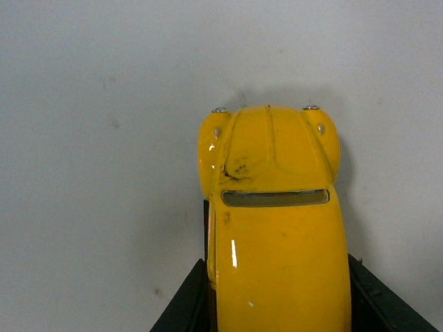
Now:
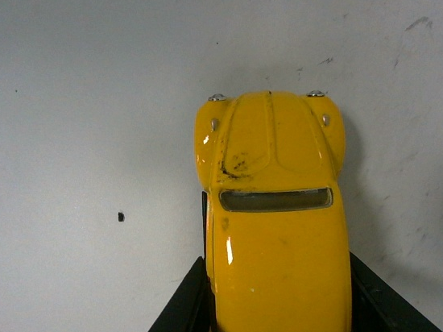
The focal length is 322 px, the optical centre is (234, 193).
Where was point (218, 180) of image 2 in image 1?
moved
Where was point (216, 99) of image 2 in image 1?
moved
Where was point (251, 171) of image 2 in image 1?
moved
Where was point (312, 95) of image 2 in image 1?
moved
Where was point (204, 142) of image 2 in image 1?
moved
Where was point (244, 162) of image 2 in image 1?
moved
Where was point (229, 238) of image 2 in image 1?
moved
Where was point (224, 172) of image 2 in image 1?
moved
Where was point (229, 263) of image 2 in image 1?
moved
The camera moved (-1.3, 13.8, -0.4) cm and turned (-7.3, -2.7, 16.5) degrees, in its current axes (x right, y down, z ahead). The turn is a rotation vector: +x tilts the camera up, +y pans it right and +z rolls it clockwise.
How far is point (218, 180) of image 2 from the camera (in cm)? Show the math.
Same point in image 1: it moved, so can't triangulate
Depth by eye ≈ 8.6 cm
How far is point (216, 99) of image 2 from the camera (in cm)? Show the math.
Same point in image 1: it moved, so can't triangulate
Depth by eye ≈ 9.8 cm
